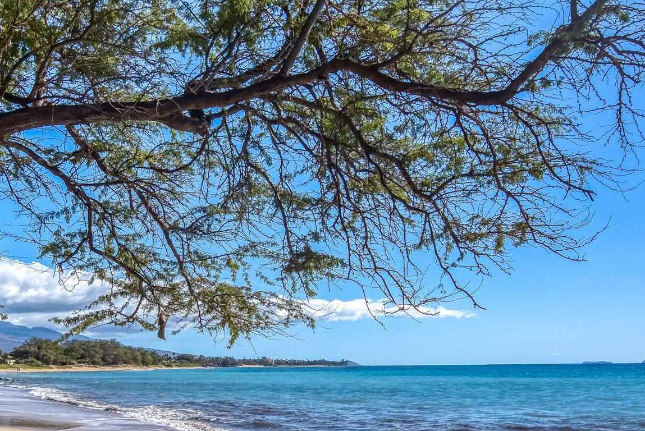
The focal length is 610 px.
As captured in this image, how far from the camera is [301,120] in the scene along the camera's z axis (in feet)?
17.9

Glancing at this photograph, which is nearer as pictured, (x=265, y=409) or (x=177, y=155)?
(x=177, y=155)

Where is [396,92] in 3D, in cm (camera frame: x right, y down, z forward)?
(50, -89, 497)

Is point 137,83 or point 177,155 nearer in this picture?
point 137,83

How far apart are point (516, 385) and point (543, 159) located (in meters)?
52.3

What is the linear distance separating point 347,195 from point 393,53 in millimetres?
1209

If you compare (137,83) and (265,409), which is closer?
(137,83)

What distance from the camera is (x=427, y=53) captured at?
486 centimetres

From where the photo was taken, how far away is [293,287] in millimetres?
5609

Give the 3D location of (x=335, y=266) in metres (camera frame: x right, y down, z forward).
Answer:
(0.08, 0.46, 5.42)

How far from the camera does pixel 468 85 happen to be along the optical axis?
5.11 metres

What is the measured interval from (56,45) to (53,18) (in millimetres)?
517

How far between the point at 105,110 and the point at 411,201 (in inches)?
102

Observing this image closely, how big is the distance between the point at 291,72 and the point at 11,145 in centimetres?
241

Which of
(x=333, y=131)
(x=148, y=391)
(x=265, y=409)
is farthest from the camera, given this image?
(x=148, y=391)

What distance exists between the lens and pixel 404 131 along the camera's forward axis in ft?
18.1

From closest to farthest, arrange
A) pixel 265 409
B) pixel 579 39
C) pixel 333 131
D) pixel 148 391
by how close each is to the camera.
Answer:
pixel 579 39 < pixel 333 131 < pixel 265 409 < pixel 148 391

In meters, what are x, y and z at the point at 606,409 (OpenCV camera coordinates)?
(10.95, 7.88, 26.02)

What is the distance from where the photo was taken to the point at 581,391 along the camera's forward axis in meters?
41.7

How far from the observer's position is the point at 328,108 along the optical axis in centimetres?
504

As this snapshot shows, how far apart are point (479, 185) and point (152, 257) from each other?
10.2ft

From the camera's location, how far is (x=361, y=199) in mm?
5534

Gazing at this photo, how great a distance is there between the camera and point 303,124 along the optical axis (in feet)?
16.8
